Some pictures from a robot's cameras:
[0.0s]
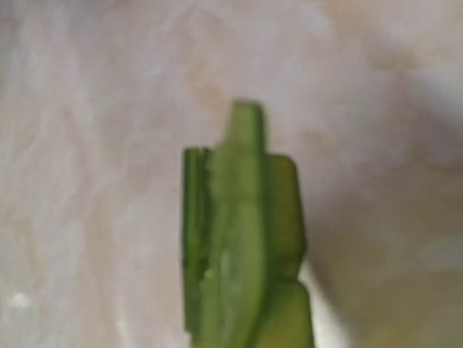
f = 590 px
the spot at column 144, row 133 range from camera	224 millimetres
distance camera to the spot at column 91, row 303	232 millimetres
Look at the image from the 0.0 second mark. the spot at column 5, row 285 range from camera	310 millimetres
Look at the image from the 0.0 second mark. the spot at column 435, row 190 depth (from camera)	126 millimetres
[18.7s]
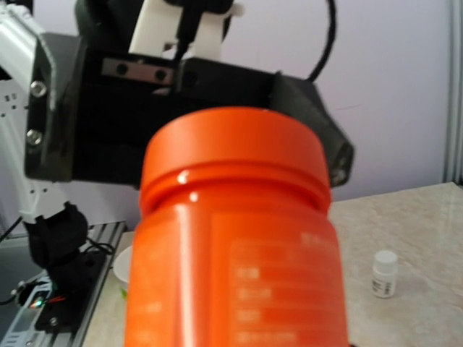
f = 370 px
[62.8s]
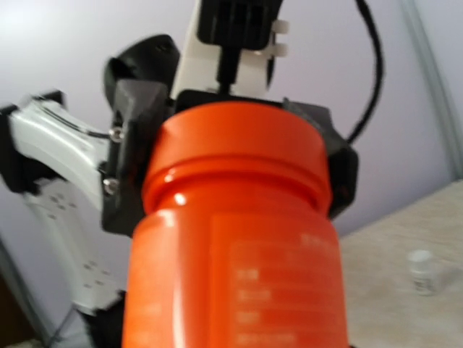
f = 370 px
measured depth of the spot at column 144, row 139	89 millimetres
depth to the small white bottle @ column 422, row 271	464 millimetres
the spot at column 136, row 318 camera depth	71 millimetres
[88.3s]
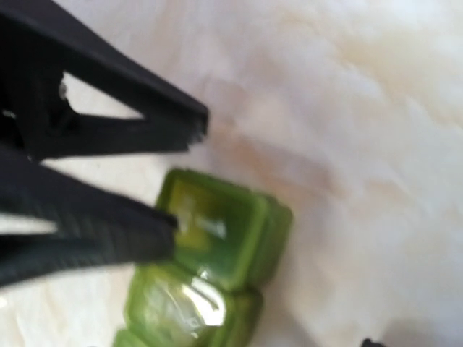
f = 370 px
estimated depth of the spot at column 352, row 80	113 millimetres
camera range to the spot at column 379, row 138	105 millimetres
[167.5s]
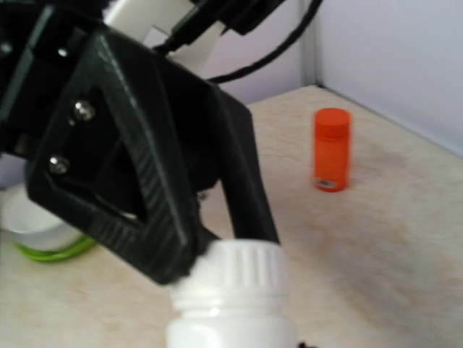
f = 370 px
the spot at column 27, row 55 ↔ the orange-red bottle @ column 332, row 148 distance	408 millimetres
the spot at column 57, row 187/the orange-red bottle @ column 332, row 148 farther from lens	the orange-red bottle @ column 332, row 148
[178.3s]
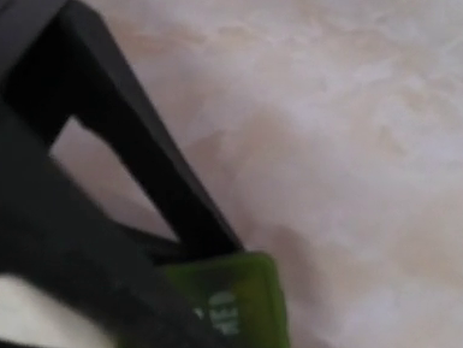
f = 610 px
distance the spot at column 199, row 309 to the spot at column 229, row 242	21 millimetres
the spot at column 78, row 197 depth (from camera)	96 millimetres
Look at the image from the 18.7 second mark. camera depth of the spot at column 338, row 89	700 millimetres
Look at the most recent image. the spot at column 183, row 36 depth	218 millimetres
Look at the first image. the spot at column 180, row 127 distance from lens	206 millimetres
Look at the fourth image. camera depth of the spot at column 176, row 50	166 millimetres
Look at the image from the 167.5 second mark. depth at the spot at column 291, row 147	622 millimetres
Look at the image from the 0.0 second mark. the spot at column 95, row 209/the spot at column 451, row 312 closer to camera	the spot at column 451, row 312
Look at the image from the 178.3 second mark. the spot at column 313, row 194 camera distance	181 millimetres
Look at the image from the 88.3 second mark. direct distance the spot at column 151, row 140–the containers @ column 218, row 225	39 millimetres
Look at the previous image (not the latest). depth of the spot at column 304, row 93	799 millimetres
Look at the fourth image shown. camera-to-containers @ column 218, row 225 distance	104 millimetres
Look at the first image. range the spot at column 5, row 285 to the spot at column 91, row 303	103 millimetres
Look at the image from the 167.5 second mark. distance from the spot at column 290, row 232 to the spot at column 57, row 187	376 millimetres
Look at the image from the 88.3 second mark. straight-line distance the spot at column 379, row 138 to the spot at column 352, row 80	22 millimetres
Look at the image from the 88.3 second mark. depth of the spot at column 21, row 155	73 millimetres
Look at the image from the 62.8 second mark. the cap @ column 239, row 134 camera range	79 millimetres
